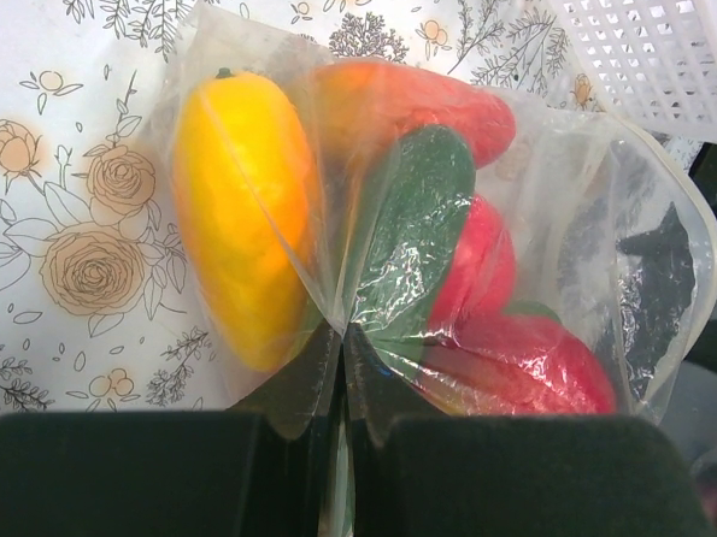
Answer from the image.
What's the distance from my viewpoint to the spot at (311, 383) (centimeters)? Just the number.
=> 9.1
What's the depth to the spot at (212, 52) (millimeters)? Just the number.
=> 205
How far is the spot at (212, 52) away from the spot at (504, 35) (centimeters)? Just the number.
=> 18.1
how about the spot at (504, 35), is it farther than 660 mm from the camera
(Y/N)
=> N
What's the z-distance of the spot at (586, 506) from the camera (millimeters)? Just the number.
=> 30
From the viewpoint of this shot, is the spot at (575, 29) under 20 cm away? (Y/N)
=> N
